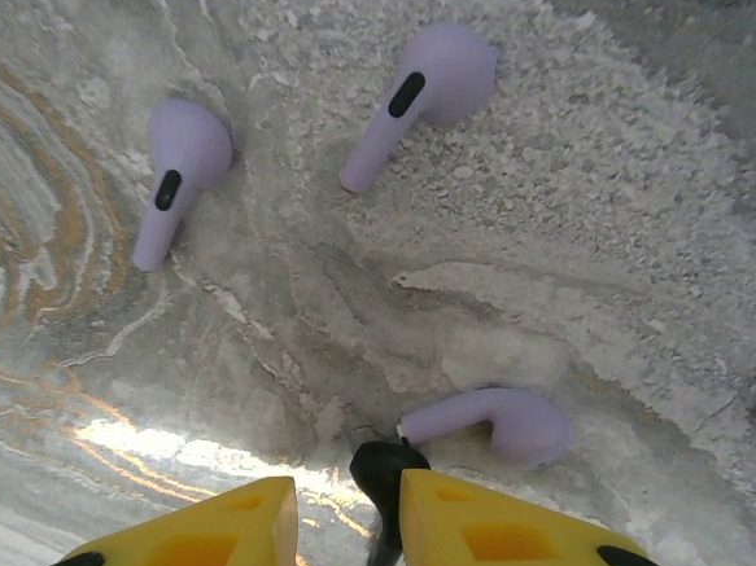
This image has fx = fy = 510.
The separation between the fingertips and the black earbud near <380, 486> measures 1.2 centimeters.
